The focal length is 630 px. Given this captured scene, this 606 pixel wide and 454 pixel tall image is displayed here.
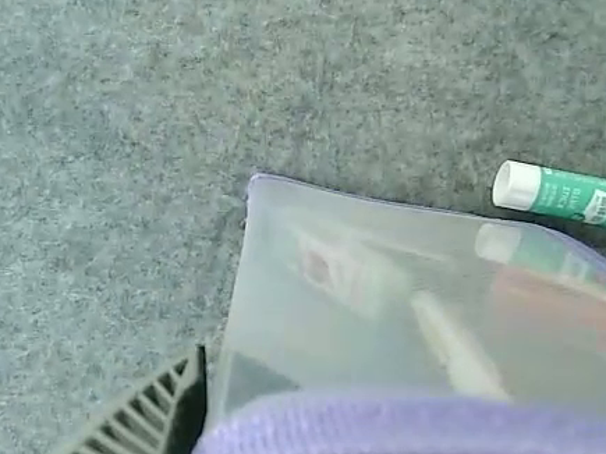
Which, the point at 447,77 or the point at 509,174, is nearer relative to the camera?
the point at 509,174

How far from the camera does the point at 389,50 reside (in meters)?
0.292

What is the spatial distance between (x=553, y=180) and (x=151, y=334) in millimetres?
178

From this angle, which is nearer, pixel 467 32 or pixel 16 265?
pixel 16 265

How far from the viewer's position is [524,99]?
291 mm

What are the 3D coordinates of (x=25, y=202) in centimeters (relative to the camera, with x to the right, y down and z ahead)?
(-12.2, -1.1, 27.1)

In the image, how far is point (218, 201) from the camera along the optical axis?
27.6cm

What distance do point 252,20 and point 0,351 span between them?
0.184 metres

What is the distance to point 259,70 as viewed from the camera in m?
0.287

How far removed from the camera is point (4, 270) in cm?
26.5

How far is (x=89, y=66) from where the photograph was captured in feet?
0.929

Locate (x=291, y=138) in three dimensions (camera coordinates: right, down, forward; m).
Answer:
(-0.005, -0.039, 0.282)

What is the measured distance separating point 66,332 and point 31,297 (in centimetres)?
2.2

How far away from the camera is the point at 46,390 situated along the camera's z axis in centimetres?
25.7

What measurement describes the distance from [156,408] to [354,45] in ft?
0.725

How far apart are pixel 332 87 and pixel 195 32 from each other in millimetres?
67

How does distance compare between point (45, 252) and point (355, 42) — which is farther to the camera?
point (355, 42)

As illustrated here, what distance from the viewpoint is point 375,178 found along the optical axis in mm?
281

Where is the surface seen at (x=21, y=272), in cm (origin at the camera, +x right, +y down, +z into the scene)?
(-12.2, 1.9, 26.5)

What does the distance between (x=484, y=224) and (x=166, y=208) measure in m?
0.136

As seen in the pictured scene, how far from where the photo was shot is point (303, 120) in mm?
284
